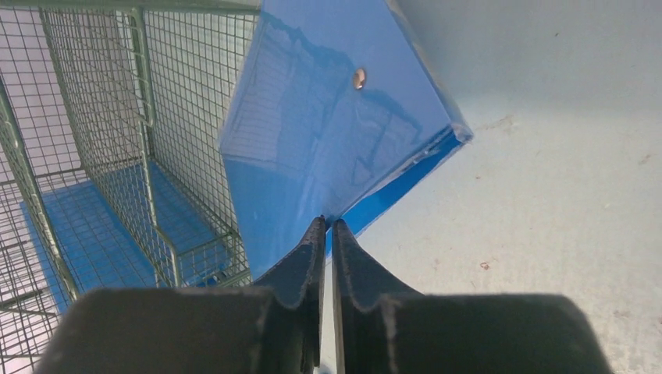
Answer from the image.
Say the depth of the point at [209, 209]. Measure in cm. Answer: 40.2 cm from the camera.
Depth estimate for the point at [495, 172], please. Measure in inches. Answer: It's 6.0 in away.
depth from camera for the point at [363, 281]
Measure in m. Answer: The depth is 0.081 m.
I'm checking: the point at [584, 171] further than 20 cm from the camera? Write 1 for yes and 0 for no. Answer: 0
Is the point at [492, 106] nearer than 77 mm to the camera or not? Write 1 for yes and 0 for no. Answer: 0
